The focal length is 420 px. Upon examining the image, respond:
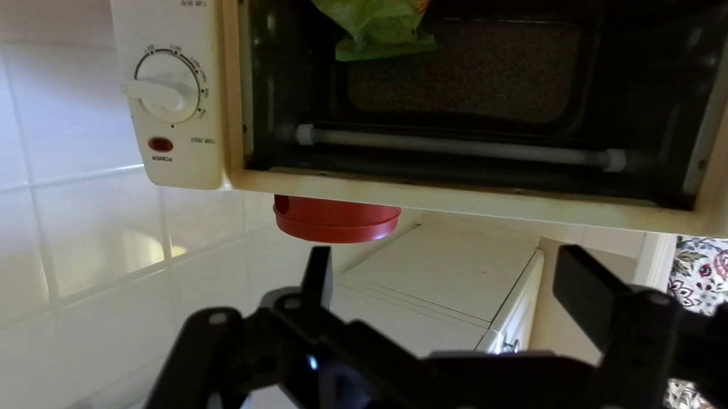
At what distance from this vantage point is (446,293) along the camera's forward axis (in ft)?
2.414

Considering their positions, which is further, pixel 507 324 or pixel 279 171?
pixel 507 324

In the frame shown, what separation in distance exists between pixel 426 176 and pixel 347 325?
19.4 cm

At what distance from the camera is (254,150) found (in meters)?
0.276

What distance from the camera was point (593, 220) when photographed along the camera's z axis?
0.790ft

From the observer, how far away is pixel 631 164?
11.94 inches

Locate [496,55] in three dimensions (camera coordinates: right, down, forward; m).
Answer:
(0.132, -0.156, 0.426)

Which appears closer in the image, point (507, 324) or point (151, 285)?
point (151, 285)

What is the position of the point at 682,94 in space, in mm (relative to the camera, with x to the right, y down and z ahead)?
(186, -67, 247)

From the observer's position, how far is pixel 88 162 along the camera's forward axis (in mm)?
376

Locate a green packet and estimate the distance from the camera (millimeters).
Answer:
(386,31), 308 millimeters

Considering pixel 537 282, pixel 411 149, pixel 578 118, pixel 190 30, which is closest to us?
pixel 190 30

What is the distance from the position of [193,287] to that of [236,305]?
85 mm

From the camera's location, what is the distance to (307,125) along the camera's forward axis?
1.160ft

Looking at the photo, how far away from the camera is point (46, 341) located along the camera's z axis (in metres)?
0.376

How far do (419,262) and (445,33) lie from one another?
50.2 centimetres

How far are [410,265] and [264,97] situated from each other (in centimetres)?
59.5

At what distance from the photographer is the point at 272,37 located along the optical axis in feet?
0.934
